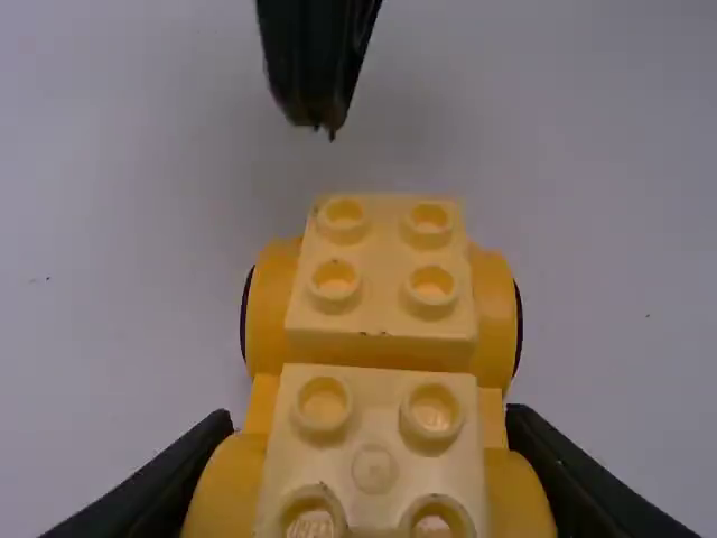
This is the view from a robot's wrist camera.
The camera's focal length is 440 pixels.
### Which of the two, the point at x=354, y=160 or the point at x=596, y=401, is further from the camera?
Farther: the point at x=354, y=160

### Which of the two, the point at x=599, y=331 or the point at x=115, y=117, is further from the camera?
Farther: the point at x=115, y=117

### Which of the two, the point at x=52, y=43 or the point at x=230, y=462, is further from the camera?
Farther: the point at x=52, y=43

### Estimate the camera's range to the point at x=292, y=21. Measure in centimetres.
The camera is 6.1 centimetres from the point at x=292, y=21.

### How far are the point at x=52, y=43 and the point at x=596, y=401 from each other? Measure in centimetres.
Close to 28.5 centimetres.

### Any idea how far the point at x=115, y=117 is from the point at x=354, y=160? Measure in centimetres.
Straight line: 10.4 centimetres.

